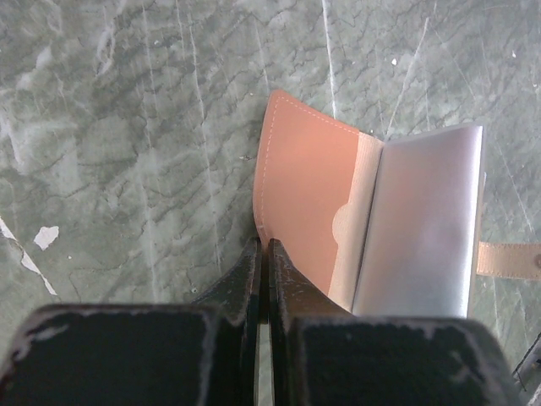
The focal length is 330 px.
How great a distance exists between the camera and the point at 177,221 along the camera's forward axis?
0.464 feet

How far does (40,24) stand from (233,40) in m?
0.076

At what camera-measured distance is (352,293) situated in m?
0.178

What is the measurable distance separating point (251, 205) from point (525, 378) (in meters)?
0.288

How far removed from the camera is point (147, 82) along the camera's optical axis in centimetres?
13.6

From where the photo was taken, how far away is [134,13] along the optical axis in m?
0.134

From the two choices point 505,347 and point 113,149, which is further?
point 505,347

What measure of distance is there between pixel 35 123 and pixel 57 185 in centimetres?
2.3

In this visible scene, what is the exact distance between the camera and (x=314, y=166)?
6.50 inches

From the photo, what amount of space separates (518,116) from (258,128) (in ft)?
0.754

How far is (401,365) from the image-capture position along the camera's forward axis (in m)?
0.032

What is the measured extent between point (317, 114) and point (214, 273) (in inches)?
3.62

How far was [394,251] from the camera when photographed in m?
0.164

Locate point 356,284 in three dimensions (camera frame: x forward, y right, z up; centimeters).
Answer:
(17.9, 4.7, -4.3)

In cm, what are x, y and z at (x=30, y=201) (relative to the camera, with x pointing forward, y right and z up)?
(11.8, -8.6, 0.1)

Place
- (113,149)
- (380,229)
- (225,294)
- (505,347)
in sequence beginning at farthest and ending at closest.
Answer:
(505,347) → (380,229) → (113,149) → (225,294)

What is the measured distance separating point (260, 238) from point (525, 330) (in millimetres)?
251

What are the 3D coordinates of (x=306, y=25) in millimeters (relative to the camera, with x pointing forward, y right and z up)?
(171, 19, 93)

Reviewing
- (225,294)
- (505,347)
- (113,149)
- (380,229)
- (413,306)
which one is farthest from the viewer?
(505,347)

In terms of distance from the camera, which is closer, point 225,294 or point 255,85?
point 225,294

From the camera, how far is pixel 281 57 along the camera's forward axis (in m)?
0.165

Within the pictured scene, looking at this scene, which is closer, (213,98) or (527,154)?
(213,98)

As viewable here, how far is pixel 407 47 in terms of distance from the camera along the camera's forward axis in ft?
0.673
